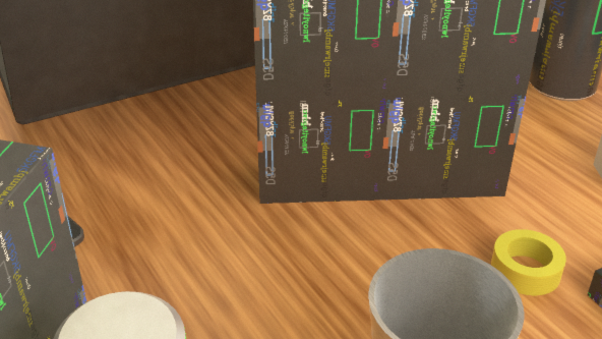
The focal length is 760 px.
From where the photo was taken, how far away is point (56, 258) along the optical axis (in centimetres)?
44.4

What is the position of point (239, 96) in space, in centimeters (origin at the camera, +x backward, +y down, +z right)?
(-77.6, -7.5, -6.3)

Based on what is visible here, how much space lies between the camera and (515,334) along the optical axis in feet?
1.31

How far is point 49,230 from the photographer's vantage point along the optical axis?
43.0 centimetres

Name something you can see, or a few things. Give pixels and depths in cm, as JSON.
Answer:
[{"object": "can", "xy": [576, 30], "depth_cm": 72.1}]

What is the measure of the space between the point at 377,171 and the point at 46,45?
0.996 feet

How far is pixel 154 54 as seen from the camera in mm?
724

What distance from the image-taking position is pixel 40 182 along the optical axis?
41.2cm

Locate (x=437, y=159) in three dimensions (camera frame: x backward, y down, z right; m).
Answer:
(-0.622, -0.008, 0.110)

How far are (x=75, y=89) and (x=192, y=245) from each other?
0.740 feet

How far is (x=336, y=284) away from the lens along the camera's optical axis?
568 millimetres

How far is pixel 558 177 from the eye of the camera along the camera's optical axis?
2.205 ft

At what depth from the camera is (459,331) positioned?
46.9 centimetres
